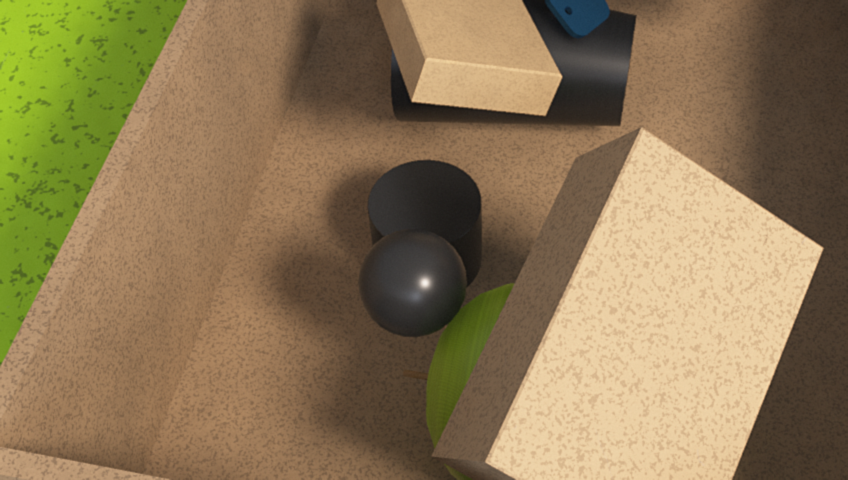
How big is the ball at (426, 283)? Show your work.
Physical size ≈ 3.9 cm
Opposite edges: (358, 283), (466, 283)
Size in pixels = 466 - 358 = 108 px
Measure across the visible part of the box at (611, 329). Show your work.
Physical size ≈ 8.5 cm
Opposite edges: (515, 282), (761, 402)
Size in pixels = sqrt((761 - 515)^2 + (402 - 282)^2) = 274 px
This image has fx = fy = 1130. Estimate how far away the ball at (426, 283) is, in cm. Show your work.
Depth = focal length * physical size / size in pixels = 1130 * 3.9 / 108 = 40.8 cm
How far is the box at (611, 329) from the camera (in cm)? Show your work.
Depth = focal length * physical size / size in pixels = 1130 * 8.5 / 274 = 35.1 cm
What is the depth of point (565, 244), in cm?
35.1
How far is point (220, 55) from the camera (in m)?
0.465
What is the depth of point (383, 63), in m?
0.585
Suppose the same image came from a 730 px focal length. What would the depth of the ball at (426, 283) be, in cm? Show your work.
Depth = focal length * physical size / size in pixels = 730 * 3.9 / 108 = 26.4 cm
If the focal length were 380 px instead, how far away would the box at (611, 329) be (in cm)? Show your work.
Depth = focal length * physical size / size in pixels = 380 * 8.5 / 274 = 11.8 cm
